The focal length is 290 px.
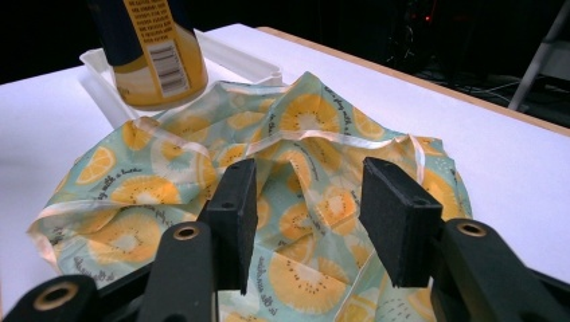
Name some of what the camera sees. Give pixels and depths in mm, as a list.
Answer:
- bottle (151, 61): 176 mm
- crumpled bag (296, 124): 215 mm

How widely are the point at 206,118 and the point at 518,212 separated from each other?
0.285m

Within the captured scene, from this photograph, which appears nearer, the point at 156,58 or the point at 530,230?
the point at 156,58

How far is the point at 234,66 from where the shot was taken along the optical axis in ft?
1.615

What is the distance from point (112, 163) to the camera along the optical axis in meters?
0.210

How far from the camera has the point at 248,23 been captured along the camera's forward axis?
1446 millimetres

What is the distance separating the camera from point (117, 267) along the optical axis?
17.6cm

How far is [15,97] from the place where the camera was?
0.457 m

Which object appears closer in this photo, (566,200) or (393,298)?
(393,298)

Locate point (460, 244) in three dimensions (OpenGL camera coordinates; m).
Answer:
(0.037, -0.018, -0.061)

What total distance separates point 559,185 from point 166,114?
364 millimetres

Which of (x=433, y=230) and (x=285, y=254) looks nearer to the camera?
(x=433, y=230)

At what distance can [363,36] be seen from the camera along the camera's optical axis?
60.81 inches

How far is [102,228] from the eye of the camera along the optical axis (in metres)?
0.203

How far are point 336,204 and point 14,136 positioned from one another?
1.400 feet

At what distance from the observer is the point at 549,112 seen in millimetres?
1495

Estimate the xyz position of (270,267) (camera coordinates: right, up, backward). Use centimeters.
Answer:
(-0.9, -6.8, -18.5)

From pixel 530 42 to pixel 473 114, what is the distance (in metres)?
1.752
